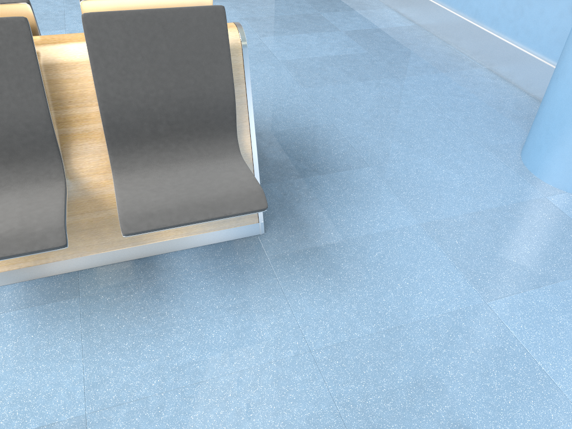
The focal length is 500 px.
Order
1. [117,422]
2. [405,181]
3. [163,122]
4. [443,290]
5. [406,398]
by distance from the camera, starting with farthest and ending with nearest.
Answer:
[405,181] > [443,290] > [163,122] > [406,398] > [117,422]

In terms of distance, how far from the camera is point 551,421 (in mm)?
1557

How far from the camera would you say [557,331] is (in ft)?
6.02

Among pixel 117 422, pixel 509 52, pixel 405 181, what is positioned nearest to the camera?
pixel 117 422

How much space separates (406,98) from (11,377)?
8.96 feet

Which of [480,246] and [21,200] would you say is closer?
[21,200]

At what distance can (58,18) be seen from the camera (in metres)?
4.17

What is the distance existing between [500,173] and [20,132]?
7.43 feet

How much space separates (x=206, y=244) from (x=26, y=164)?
74cm

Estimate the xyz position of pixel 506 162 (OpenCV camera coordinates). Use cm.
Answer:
(122, -29, 273)

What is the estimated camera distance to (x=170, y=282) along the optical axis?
6.33 feet

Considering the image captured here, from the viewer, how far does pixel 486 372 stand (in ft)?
5.52

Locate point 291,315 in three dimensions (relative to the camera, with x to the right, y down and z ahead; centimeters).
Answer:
(2, 38, 183)

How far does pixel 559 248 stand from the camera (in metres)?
2.20

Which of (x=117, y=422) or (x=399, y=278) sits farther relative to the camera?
(x=399, y=278)

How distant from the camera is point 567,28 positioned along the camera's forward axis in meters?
3.10

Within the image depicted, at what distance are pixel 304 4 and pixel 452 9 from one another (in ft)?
4.74

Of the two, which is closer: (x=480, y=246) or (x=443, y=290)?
(x=443, y=290)

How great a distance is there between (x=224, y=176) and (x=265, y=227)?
0.46 metres

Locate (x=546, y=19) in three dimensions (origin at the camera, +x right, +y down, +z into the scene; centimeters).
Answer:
(170, -127, 324)

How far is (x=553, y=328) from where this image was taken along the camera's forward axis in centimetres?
185

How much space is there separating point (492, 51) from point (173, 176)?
2918mm

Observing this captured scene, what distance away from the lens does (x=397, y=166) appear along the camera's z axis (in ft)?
8.71
